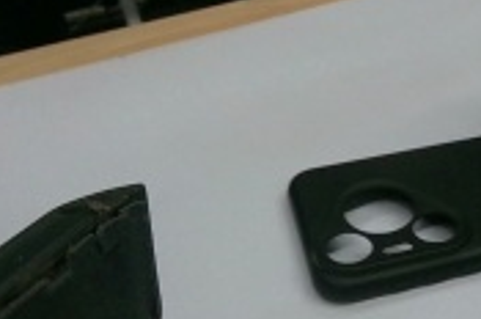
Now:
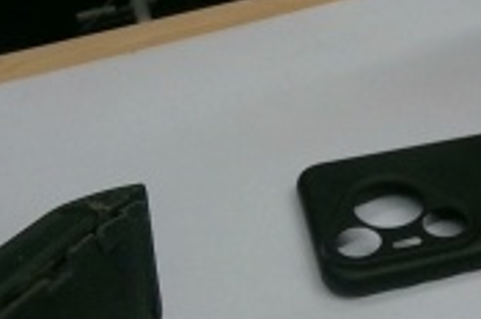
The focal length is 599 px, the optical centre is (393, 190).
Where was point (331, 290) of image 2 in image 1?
[323, 296]
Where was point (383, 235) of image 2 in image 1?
[374, 240]
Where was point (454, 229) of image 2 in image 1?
[445, 235]
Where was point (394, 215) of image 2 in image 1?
[385, 221]
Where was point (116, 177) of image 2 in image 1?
[113, 179]
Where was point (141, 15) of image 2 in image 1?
[130, 16]
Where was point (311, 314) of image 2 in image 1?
out of view
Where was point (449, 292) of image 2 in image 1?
[440, 298]
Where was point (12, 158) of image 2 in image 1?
[0, 164]
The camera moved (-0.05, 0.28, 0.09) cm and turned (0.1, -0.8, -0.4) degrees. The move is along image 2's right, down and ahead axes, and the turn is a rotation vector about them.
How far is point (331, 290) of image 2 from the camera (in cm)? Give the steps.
Match in image 1: (323, 296)
Lens distortion: small
With the camera's turn undone = (323, 296) rotated by (-0.1, 0.8, 0.4) degrees = (331, 296)
Shift in y = 296 − 290 = 6 px, too small to triangulate
Depth ≈ 22.6 cm
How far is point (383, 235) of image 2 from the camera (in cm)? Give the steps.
Match in image 1: (374, 240)
Lens distortion: small
With the camera's turn undone = (374, 240) rotated by (-0.1, 0.8, 0.4) degrees = (382, 241)
Shift in y = 241 − 235 = 6 px, too small to triangulate
Depth ≈ 23.4 cm
